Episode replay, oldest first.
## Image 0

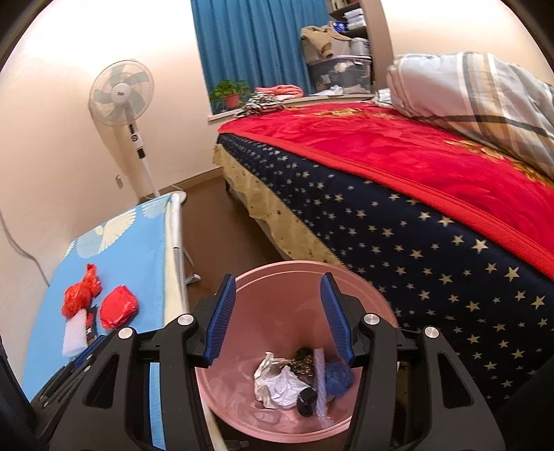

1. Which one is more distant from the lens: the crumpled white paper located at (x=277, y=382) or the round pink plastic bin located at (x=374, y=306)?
The crumpled white paper.
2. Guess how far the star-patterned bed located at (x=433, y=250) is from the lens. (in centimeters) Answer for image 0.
15.4 centimetres.
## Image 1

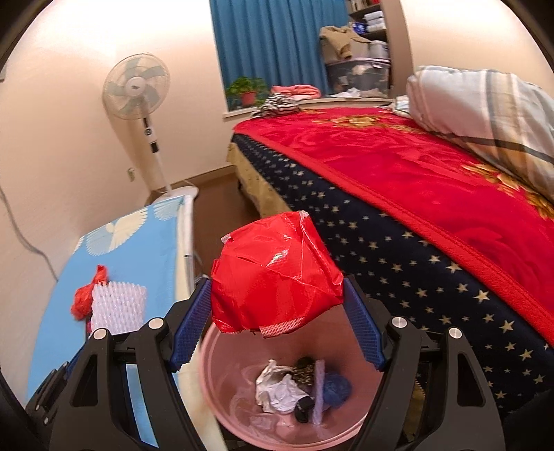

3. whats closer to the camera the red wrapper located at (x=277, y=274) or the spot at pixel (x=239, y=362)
The red wrapper located at (x=277, y=274).
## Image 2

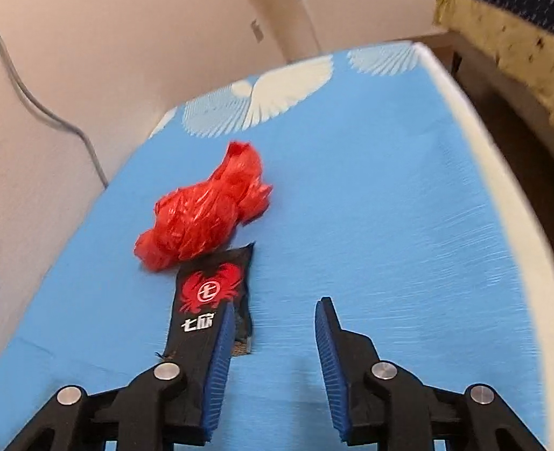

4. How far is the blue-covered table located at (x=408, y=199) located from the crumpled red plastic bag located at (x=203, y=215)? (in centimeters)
14.1 centimetres.
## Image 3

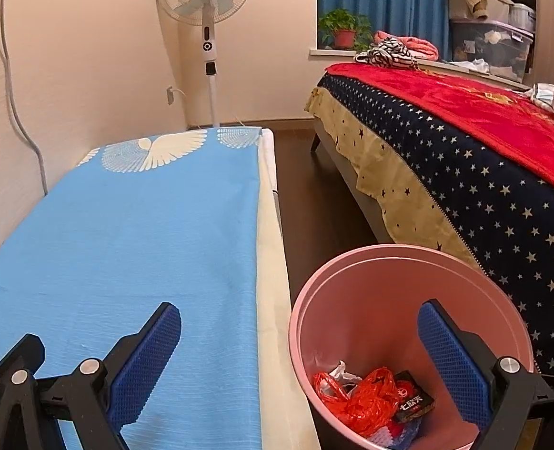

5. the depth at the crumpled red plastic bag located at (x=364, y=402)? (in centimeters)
29.8 centimetres.
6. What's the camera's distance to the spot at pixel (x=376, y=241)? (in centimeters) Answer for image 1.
22.4 centimetres.
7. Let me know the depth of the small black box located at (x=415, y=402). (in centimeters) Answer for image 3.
32.6 centimetres.
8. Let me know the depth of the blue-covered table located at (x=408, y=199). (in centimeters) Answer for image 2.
21.5 centimetres.
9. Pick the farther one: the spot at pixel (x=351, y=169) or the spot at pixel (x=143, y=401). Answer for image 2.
The spot at pixel (x=351, y=169).
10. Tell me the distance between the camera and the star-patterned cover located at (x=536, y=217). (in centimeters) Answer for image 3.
20.4 centimetres.
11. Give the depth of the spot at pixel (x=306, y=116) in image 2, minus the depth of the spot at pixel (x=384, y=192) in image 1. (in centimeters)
13.7 centimetres.
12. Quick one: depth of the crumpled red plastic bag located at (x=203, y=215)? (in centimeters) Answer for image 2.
22.3 centimetres.
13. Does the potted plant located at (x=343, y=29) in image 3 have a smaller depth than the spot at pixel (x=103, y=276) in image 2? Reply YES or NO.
NO.
